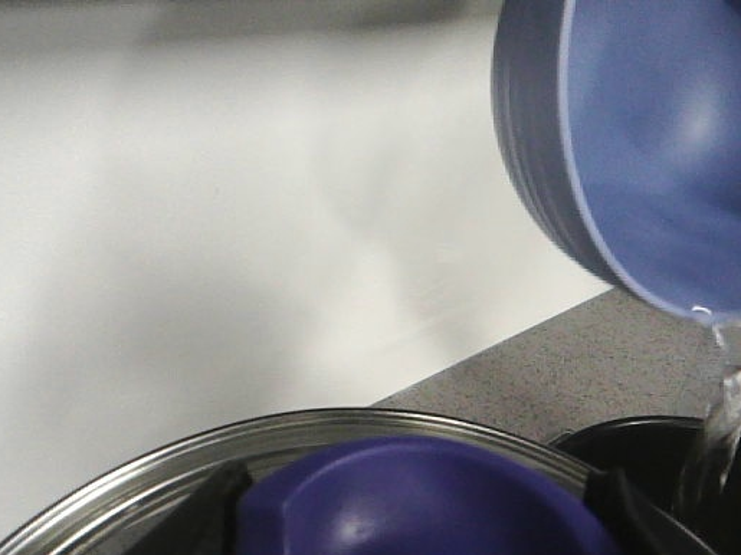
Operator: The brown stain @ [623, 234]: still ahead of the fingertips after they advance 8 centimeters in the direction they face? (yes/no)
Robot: Brown stain not visible
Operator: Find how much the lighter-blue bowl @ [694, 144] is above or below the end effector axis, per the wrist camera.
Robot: Up 4.0 centimeters
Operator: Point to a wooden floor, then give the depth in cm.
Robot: Wooden floor not visible
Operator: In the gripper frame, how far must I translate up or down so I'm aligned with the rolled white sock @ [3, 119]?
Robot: Not in this picture
